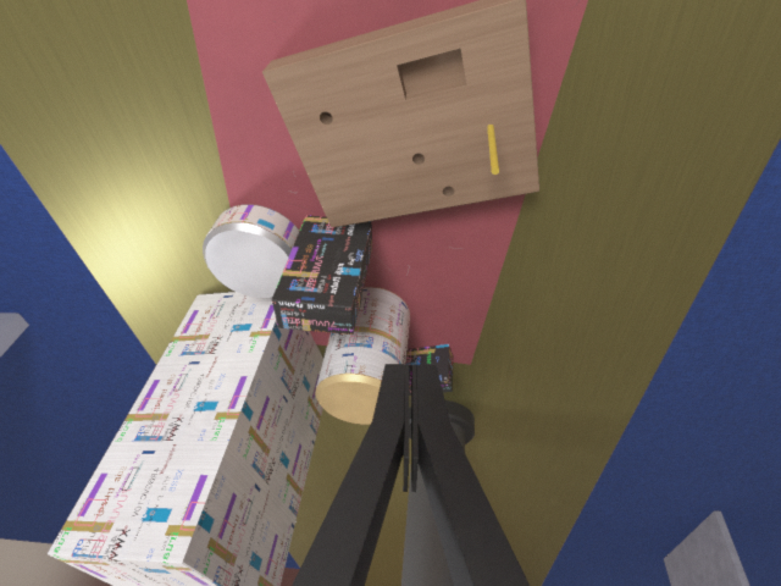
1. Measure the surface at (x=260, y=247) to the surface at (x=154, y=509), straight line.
Roughly 0.204 m.
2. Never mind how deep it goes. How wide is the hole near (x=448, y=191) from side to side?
Roughly 0.009 m.
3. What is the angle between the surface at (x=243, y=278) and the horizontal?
Roughly 0°.
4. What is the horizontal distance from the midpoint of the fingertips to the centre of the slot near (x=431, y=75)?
Roughly 0.008 m.
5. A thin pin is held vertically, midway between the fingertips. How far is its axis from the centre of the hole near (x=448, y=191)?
Roughly 0.089 m.
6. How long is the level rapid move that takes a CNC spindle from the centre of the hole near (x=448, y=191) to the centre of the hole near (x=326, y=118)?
Roughly 0.101 m.
